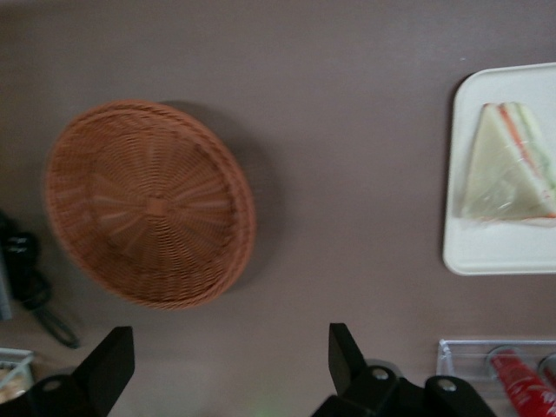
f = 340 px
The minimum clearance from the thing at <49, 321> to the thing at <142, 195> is 17 centimetres.
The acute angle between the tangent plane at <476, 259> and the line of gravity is 89 degrees.
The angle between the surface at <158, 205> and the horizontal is 1 degree.
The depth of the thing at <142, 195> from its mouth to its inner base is 4 centimetres.
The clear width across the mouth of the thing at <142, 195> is 27 centimetres.
